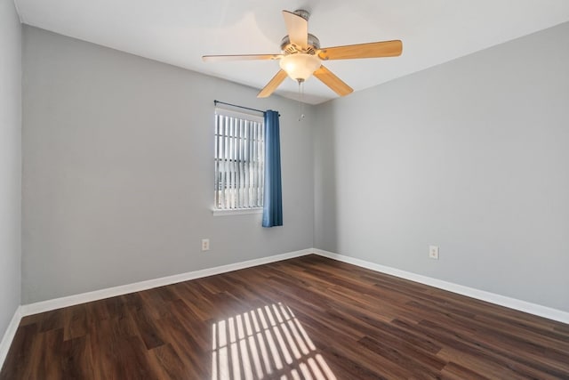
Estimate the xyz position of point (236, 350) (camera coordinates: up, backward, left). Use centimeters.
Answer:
(-101, -166, 30)

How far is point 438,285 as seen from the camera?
272 centimetres

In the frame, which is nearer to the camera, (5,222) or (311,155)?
(5,222)

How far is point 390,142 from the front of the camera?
10.4 feet

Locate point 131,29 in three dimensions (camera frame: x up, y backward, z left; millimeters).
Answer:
(1308, -2162, 1253)

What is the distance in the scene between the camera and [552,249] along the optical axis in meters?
2.09

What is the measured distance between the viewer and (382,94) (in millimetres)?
3230

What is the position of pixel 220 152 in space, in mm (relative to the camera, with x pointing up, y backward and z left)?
(448, -3176, 774)

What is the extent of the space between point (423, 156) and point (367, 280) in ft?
4.88

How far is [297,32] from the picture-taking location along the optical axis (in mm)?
1619

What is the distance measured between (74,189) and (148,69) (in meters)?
1.33

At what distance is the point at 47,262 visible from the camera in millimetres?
2156

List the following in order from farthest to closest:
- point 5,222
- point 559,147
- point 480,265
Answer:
1. point 480,265
2. point 559,147
3. point 5,222

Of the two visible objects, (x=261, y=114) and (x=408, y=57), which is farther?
(x=261, y=114)

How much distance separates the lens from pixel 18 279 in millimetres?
1986

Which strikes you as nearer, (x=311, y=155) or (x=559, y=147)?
(x=559, y=147)

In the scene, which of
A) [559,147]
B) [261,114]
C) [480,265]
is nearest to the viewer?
[559,147]

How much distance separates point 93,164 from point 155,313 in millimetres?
1410

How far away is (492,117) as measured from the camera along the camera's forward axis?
2.38m

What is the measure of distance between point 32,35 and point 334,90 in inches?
98.4

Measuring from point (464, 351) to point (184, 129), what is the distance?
9.96 feet

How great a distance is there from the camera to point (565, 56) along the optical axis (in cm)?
204

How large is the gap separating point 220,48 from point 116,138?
1276 mm
